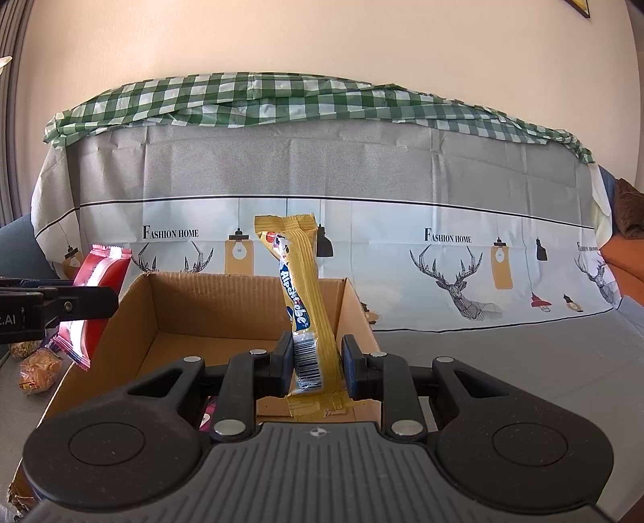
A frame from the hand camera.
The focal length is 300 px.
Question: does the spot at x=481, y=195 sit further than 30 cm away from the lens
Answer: yes

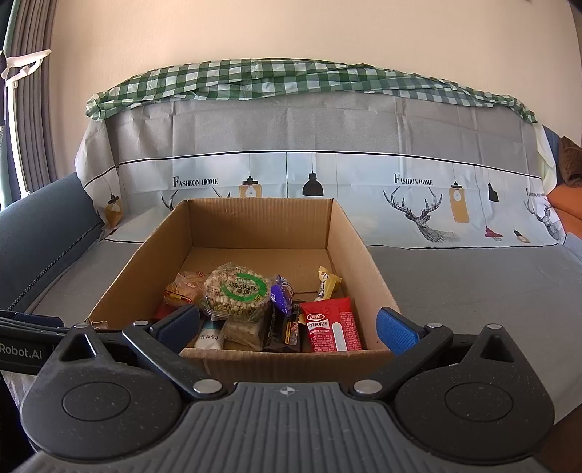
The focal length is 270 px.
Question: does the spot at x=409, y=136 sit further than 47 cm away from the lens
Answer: yes

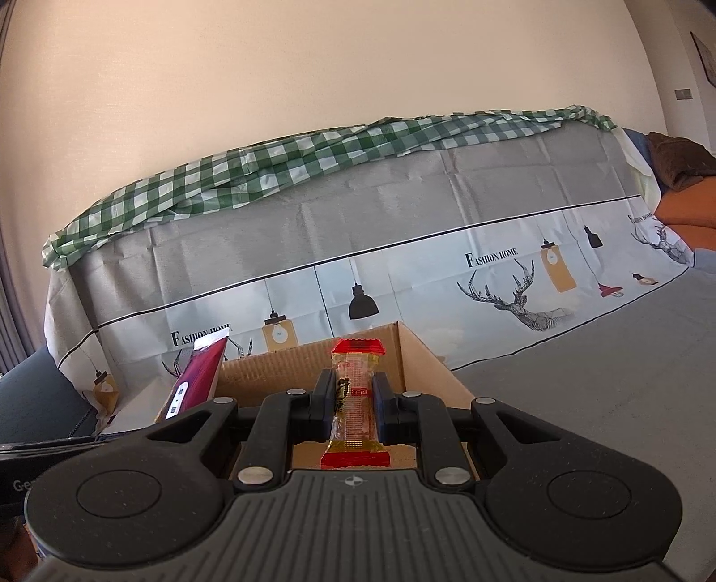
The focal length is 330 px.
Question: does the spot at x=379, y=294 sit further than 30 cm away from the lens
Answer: yes

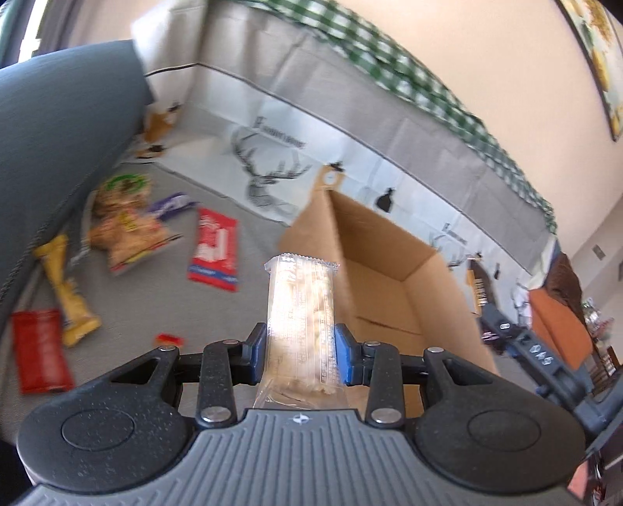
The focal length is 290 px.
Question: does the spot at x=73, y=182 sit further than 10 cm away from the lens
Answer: yes

